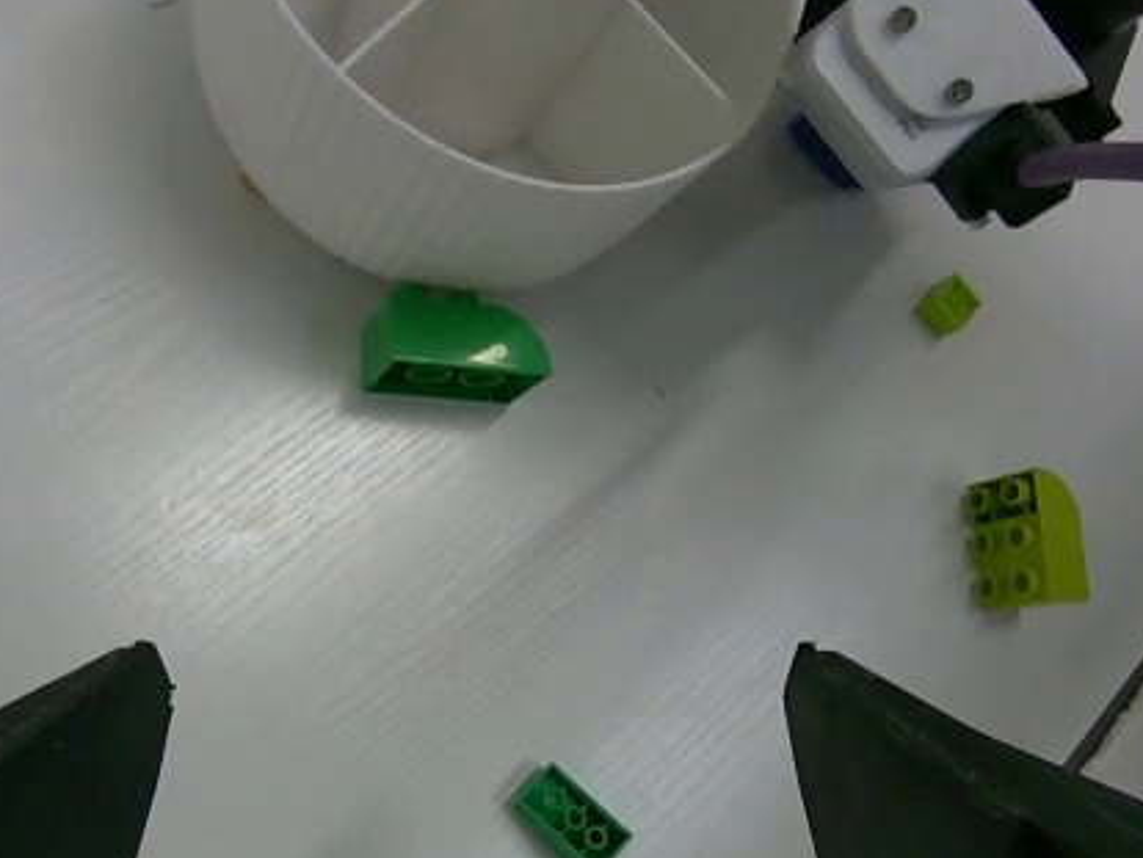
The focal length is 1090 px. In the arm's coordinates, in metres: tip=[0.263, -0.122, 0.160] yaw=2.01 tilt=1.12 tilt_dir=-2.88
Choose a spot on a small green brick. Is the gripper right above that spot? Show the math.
Small green brick: pixel (561, 815)
Spot straight below the gripper: (295, 729)
Gap right in the image ≈ 0.077 m
Gap up in the image ≈ -0.025 m
Image right, in the arm's axes = (cos(yaw), sin(yaw)) = (cos(2.01), sin(2.01)) = (-0.425, 0.905)
Image up, in the arm's axes = (-sin(yaw), cos(yaw)) = (-0.905, -0.425)
Move = gap right × image right + gap up × image up = 0.077 × (-0.425, 0.905) + (-0.025) × (-0.905, -0.425) = (-0.010, 0.080) m
New position = tip + move = (0.263, -0.122) + (-0.010, 0.080) = (0.253, -0.042) m
Length of the move = √((-0.010)² + 0.080²) = 0.081 m
Lined up (within 0.02 m)? 0.081 ≥ 0.02, so no
